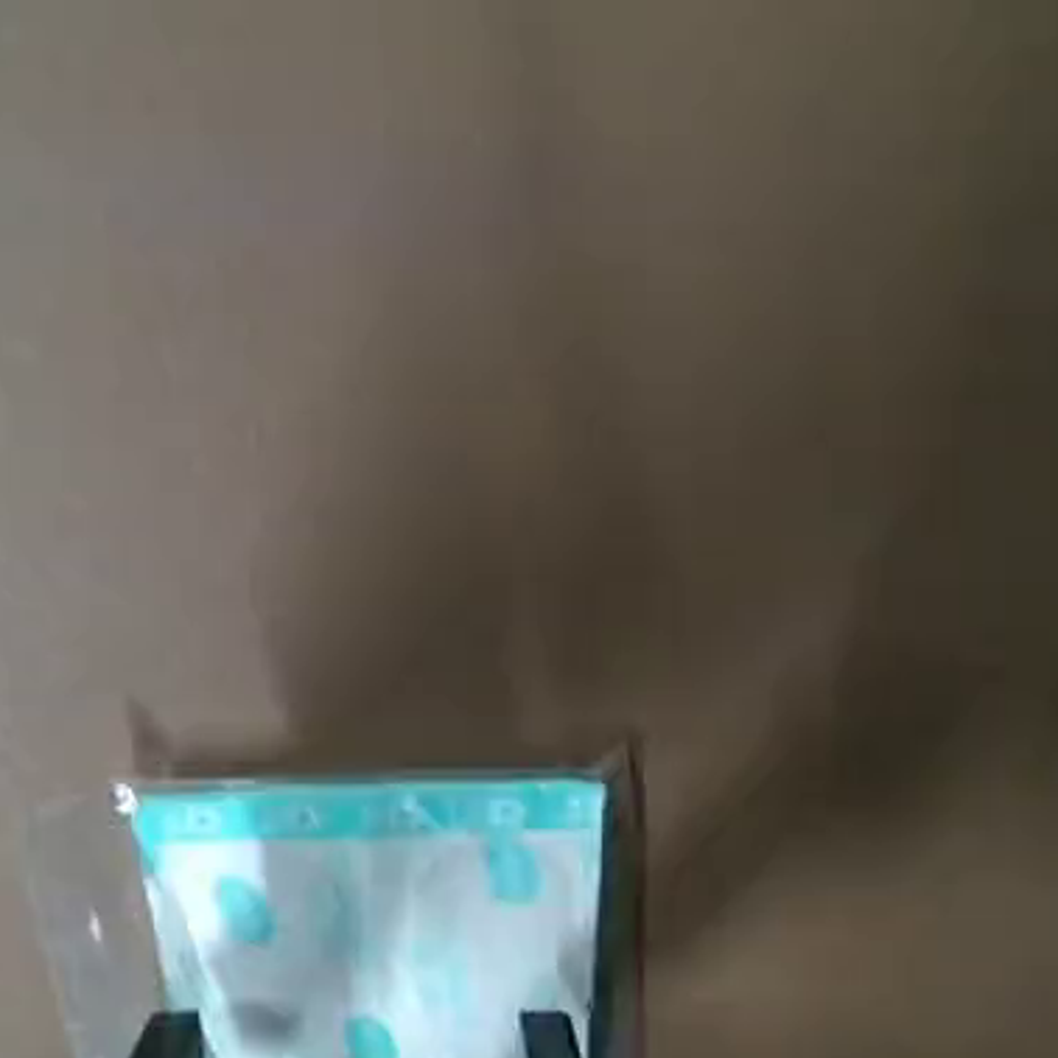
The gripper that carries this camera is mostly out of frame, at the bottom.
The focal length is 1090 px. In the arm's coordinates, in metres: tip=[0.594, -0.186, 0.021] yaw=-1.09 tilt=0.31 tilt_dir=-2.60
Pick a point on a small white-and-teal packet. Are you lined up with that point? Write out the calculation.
Small white-and-teal packet: pixel (356, 936)
Going straight down, the gripper lands at: (368, 1012)
Gap right in the picture ≈ -0.001 m
Gap up in the picture ≈ 0.014 m
Picture right, in the arm's axes = (cos(yaw), sin(yaw)) = (cos(-1.09), sin(-1.09)) = (0.462, -0.887)
Picture up, in the arm's axes = (-sin(yaw), cos(yaw)) = (0.887, 0.462)
Move = gap right × picture right + gap up × picture up = -0.001 × (0.462, -0.887) + 0.014 × (0.887, 0.462) = (0.012, 0.007) m
Target = tip + move = (0.594, -0.186) + (0.012, 0.007) = (0.606, -0.179) m
Distance to move = √(0.012² + 0.007²) = 0.014 m
Lined up (within 0.02 m)? 0.014 < 0.02, so yes
